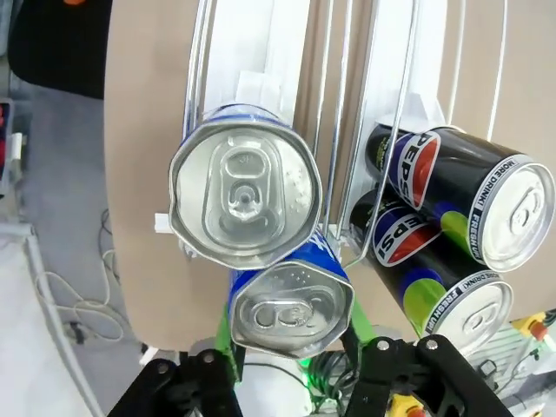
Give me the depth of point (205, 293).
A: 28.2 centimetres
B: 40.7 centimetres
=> A: 28.2 centimetres
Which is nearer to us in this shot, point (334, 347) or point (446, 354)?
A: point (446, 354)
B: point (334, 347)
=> A: point (446, 354)
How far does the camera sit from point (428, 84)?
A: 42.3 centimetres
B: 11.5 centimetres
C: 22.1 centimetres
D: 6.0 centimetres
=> C: 22.1 centimetres
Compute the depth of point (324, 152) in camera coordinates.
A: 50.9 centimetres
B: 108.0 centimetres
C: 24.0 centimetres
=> C: 24.0 centimetres
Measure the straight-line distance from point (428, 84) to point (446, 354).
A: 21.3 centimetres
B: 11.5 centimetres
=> A: 21.3 centimetres
